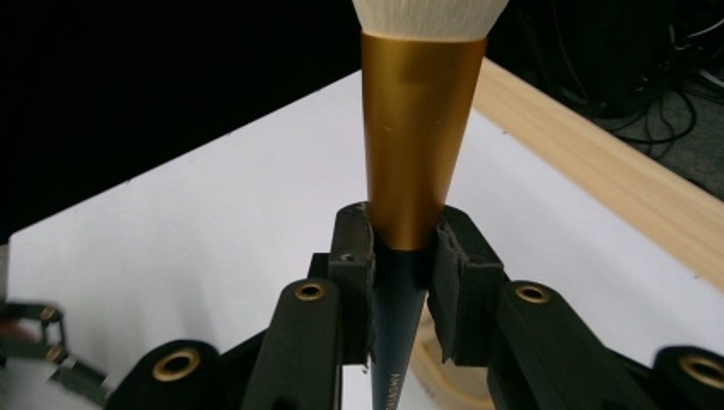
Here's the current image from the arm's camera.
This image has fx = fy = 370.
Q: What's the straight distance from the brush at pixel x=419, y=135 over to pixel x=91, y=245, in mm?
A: ~433 mm
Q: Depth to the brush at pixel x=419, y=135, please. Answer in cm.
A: ~6.8 cm
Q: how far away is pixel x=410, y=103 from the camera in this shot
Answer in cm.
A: ~6.4 cm
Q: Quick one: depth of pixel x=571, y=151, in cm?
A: ~39.6 cm
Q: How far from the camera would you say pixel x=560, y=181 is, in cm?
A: ~34.5 cm
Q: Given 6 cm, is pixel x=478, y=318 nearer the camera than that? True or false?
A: false
